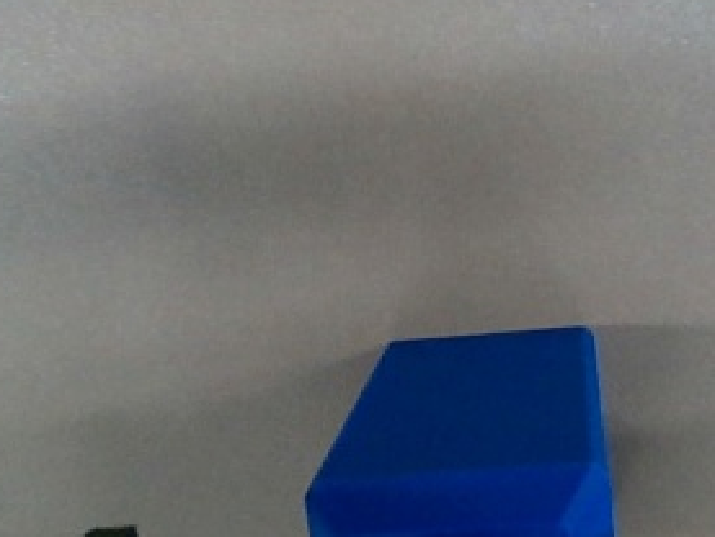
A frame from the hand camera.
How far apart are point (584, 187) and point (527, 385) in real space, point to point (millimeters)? 46 mm
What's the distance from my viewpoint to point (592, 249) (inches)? 8 in
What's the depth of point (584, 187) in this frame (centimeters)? 20 cm
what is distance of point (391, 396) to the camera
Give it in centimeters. 19 cm
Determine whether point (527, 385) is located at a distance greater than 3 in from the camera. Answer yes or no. yes
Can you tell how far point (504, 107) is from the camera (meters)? 0.20 m
